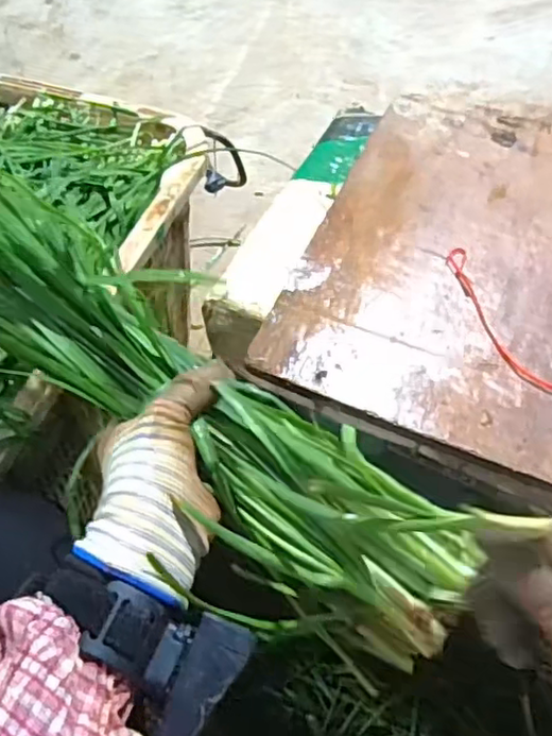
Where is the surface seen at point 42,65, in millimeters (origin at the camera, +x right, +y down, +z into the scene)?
(-539, -699, 1523)

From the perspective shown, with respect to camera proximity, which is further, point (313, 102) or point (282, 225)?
point (313, 102)

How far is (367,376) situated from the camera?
52.4 cm

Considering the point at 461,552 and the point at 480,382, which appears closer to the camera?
the point at 461,552

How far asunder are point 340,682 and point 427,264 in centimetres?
41.7

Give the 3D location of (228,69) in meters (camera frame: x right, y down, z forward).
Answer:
(-0.108, -0.677, 1.516)

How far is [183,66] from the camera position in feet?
5.024

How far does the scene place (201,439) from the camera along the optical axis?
1.295 feet

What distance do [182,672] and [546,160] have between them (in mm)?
600

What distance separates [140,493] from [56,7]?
169.2 cm

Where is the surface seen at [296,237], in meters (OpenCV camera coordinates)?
(0.018, -0.119, 0.612)

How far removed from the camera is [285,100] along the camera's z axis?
1463 mm

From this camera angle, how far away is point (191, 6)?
168.3cm

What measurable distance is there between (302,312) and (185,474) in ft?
0.752

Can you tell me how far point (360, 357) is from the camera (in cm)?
53.6

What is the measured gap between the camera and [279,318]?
21.79 inches

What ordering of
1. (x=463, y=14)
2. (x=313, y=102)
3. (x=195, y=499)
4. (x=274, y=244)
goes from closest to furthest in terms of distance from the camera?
1. (x=195, y=499)
2. (x=274, y=244)
3. (x=313, y=102)
4. (x=463, y=14)

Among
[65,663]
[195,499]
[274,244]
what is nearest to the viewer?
[65,663]

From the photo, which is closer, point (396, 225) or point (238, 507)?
point (238, 507)

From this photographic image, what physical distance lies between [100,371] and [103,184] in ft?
1.183

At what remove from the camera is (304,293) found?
1.877 ft

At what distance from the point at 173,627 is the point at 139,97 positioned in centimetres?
136.8

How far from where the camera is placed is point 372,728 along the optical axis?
626 millimetres
